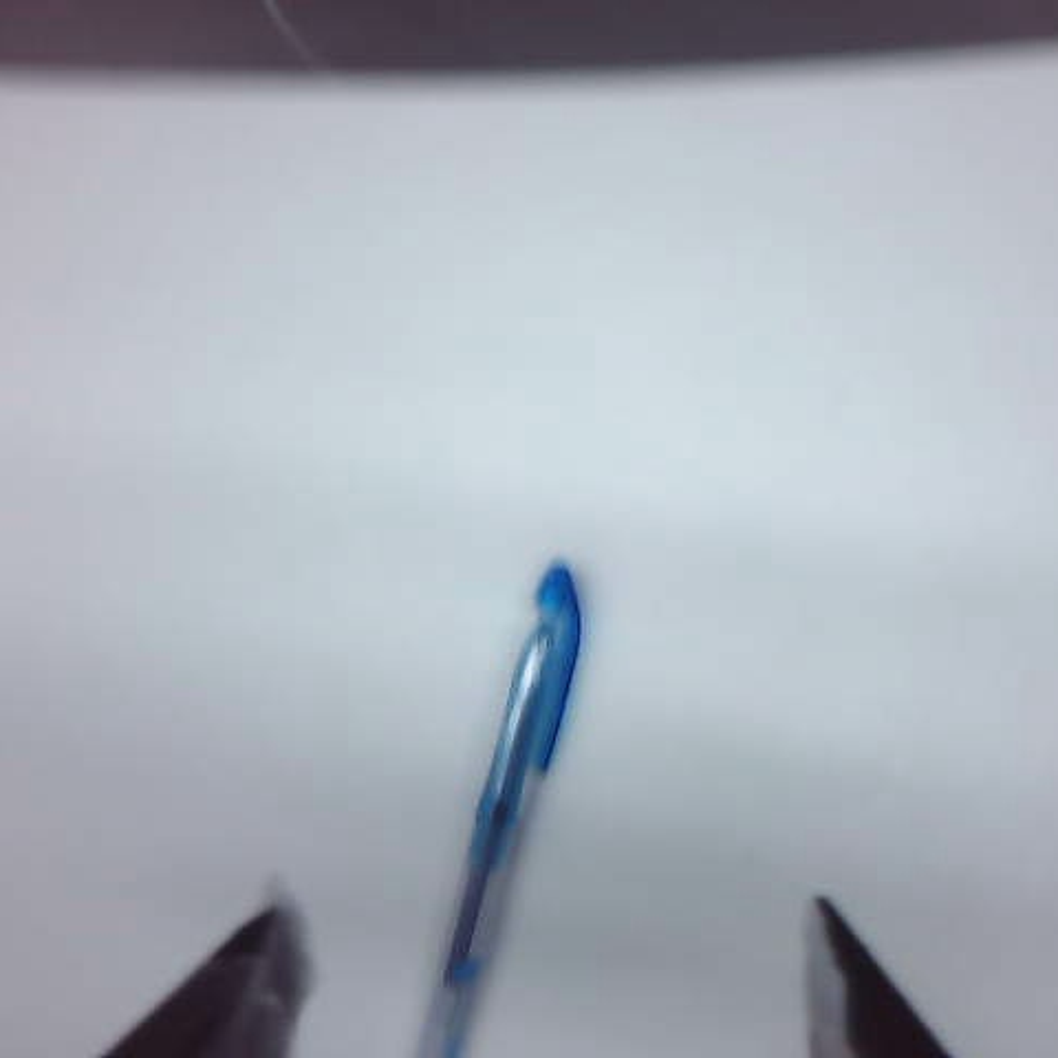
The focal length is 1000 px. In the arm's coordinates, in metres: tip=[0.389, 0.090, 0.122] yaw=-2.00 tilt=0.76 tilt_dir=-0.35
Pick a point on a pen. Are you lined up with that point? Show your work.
Pen: at (538, 688)
Spot straight below the gripper: (658, 803)
Gap right in the image ≈ -0.031 m
Gap up in the image ≈ 0.027 m
Image right, in the arm's axes = (cos(yaw), sin(yaw)) = (cos(-2.00), sin(-2.00)) = (-0.416, -0.909)
Image up, in the arm's axes = (-sin(yaw), cos(yaw)) = (0.909, -0.416)
Move = gap right × image right + gap up × image up = -0.031 × (-0.416, -0.909) + 0.027 × (0.909, -0.416) = (0.037, 0.017) m
Target = tip + move = (0.389, 0.090) + (0.037, 0.017) = (0.426, 0.107) m
Distance to move = √(0.037² + 0.017²) = 0.041 m
Lined up (within 0.02 m)? 0.041 ≥ 0.02, so no
